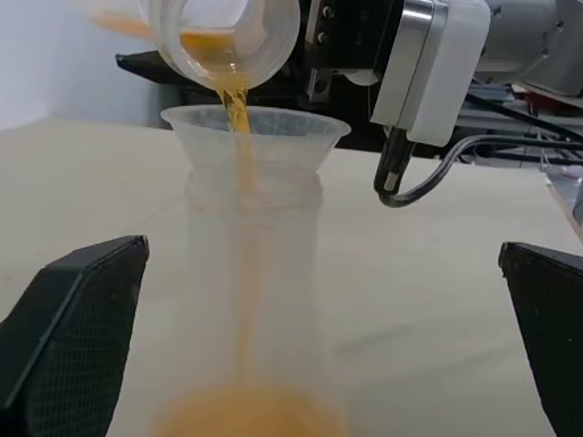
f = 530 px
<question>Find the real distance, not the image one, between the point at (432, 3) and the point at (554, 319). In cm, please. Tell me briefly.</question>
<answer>Approximately 12.7 cm.</answer>
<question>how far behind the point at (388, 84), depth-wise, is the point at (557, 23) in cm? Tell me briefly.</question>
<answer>Looks like 6.5 cm.</answer>
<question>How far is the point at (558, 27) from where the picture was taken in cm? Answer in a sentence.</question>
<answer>That's 25.1 cm.</answer>
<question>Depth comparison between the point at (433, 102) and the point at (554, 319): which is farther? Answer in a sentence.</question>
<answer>The point at (433, 102) is more distant.</answer>
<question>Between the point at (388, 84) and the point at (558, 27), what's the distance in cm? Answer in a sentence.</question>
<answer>It comes to 12.5 cm.</answer>
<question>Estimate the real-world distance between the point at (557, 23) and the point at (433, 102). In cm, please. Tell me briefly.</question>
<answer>11.4 cm or so.</answer>
